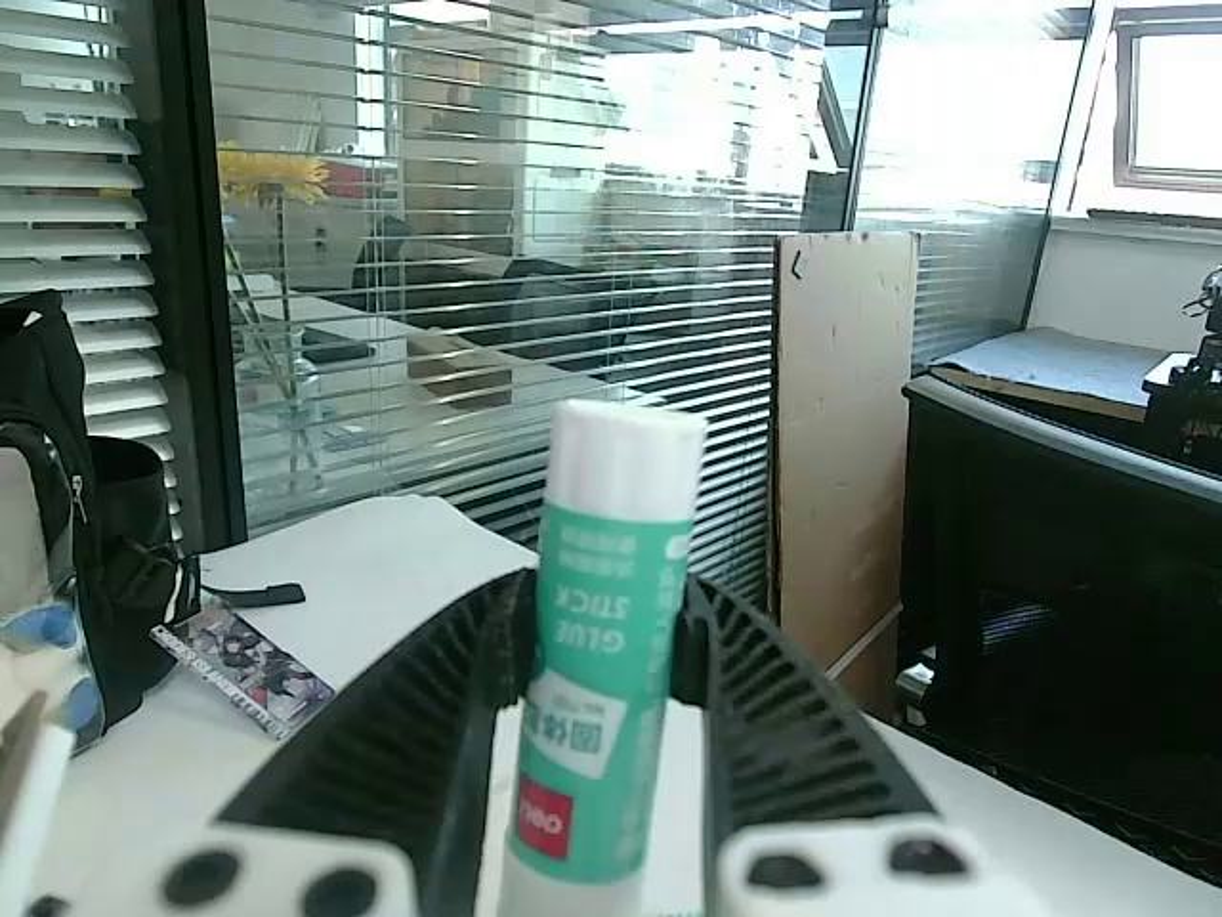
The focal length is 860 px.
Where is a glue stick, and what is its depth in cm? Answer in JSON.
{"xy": [602, 652], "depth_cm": 12.4}
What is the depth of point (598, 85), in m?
0.881
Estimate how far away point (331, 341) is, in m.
0.747
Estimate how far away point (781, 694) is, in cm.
10.4
